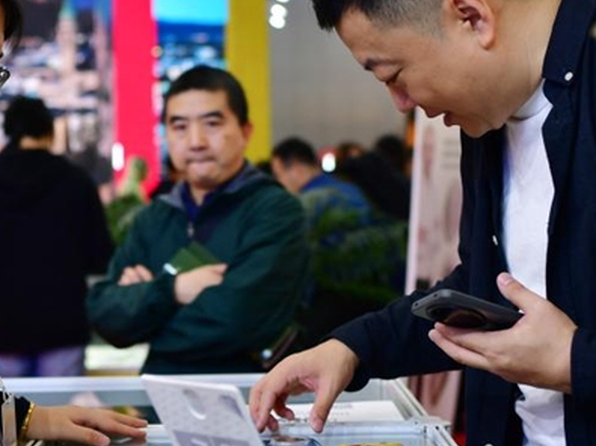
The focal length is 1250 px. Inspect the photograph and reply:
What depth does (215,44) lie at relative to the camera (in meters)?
12.7

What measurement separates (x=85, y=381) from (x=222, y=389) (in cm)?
122

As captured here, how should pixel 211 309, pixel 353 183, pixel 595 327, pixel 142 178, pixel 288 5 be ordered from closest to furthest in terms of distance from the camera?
1. pixel 595 327
2. pixel 211 309
3. pixel 353 183
4. pixel 142 178
5. pixel 288 5

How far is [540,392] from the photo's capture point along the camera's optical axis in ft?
6.64

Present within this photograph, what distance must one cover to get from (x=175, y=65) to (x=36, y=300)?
24.2 feet

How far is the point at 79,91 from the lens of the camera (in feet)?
30.4

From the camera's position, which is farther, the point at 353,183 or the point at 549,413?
the point at 353,183

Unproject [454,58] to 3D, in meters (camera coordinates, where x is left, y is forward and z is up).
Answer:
(-0.26, 2.05, 0.27)

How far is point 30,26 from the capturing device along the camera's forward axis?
29.3 feet

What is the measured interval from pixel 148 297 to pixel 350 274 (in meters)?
1.67

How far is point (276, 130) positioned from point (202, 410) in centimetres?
1788

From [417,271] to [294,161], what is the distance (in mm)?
3326

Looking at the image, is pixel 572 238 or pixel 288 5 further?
pixel 288 5

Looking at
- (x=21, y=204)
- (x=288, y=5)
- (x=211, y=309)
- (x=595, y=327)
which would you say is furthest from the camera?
(x=288, y=5)

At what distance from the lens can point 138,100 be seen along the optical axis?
12.1 meters

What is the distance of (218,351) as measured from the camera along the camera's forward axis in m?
3.75

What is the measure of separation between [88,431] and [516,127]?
899mm

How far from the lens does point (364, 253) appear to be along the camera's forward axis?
534cm

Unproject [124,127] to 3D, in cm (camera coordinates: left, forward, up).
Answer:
(168, 1201, 93)

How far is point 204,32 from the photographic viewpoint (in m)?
12.7

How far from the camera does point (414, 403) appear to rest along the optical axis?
230 centimetres

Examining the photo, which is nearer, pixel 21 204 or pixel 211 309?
pixel 211 309

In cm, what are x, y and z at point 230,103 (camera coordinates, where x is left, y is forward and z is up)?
(22, 407, 39)
